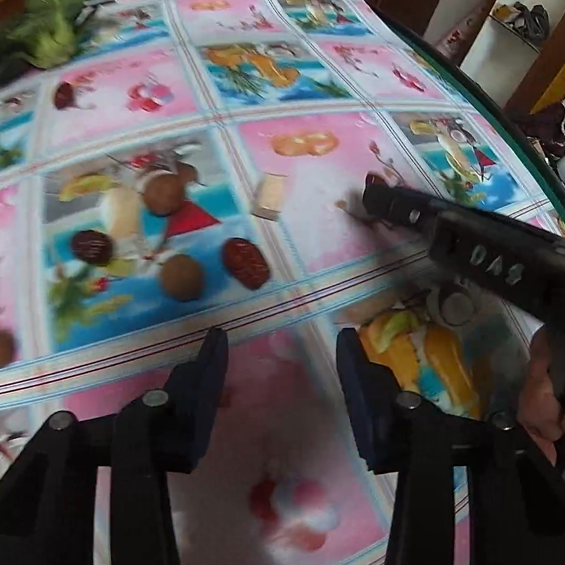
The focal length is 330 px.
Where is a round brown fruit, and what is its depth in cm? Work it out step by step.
Pixel: (181, 276)
Edge pixels: (181, 254), (181, 300)
Span in pixels = 300 - 254 = 46 px
Real span: about 2.2 cm
Distance = focal length * real span / span in pixels = 330 * 2.2 / 46 = 15.8 cm
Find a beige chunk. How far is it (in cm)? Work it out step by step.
Pixel: (270, 192)
Edge pixels: (265, 218), (273, 174)
Span in pixels = sqrt((273 - 265)^2 + (218 - 174)^2) = 45 px
Real span: about 2.6 cm
Distance = focal length * real span / span in pixels = 330 * 2.6 / 45 = 19.1 cm
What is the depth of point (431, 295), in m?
0.19
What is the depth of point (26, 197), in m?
0.17
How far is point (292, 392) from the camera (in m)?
0.15
